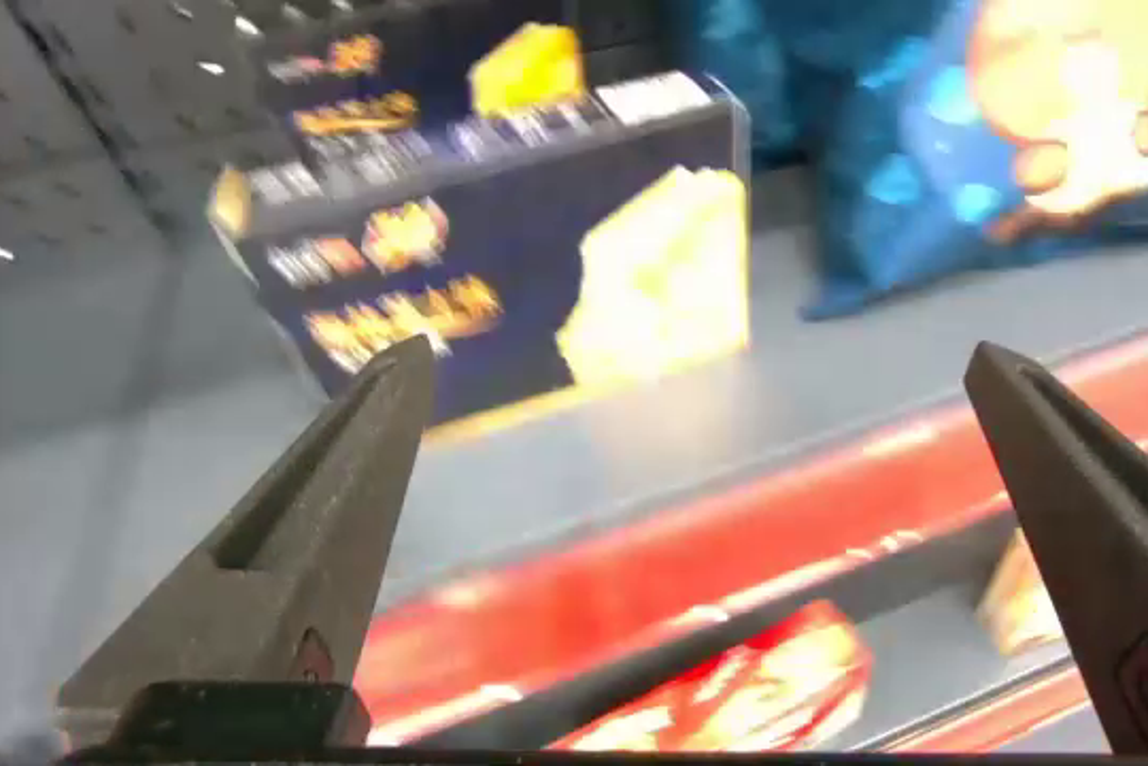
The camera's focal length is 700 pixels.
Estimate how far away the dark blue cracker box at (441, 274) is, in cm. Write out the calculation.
Real span ≈ 16.3 cm
Opposite edges: (270, 312), (744, 209)
Span in the image = √((744 - 270)² + (312 - 209)²) = 485 px
Distance from the camera = focal length · real span / span in the image = 700 · 16.3 / 485 = 23.5 cm
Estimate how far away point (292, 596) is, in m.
0.072
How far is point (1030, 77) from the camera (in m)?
0.262
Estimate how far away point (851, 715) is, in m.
0.595
